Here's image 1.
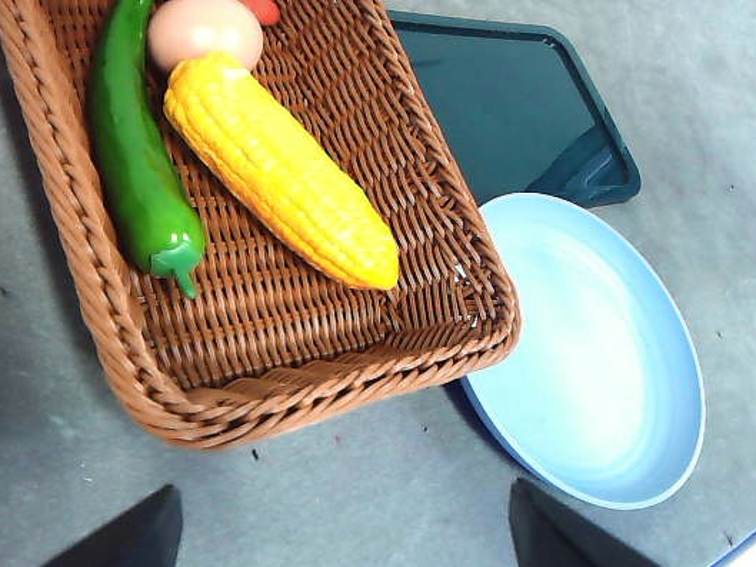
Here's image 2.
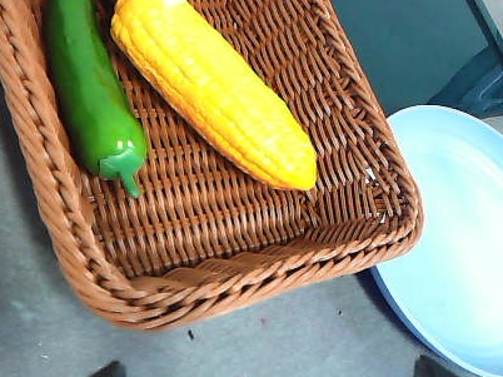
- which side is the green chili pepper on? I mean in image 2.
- Left
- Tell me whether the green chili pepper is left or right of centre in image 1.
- Left
